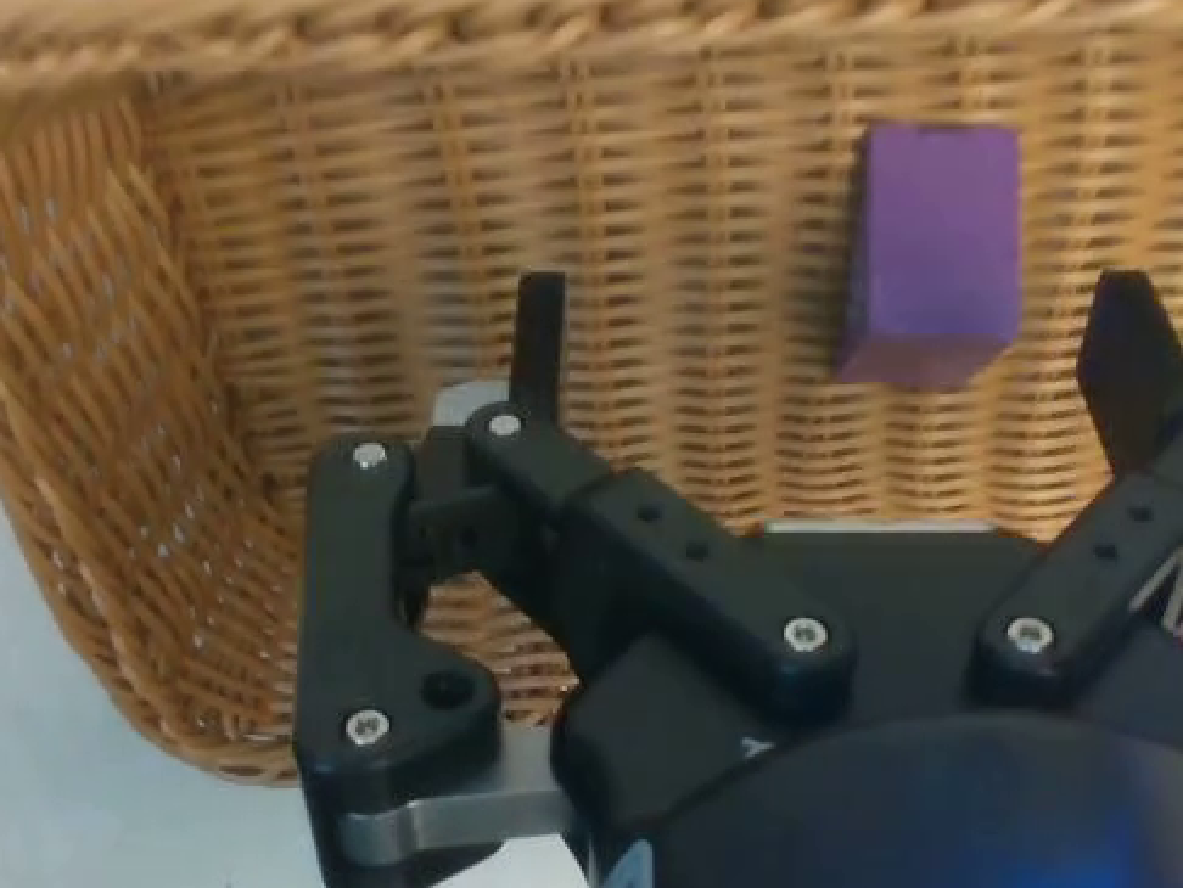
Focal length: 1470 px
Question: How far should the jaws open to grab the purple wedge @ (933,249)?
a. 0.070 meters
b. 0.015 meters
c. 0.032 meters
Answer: c.

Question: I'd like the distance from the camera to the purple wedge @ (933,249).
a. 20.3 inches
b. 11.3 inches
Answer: b.

